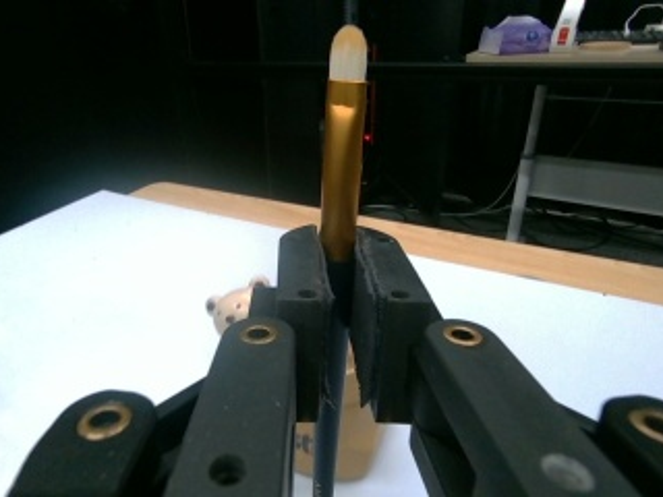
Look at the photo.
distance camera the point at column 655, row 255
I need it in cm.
about 175.1 cm
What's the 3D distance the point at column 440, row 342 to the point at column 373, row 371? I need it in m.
about 0.017 m
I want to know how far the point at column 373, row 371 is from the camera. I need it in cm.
about 8.3 cm
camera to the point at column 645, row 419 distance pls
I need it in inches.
about 2.4 in
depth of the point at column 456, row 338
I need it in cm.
about 7.5 cm
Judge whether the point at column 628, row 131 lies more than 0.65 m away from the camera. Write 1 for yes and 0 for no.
1
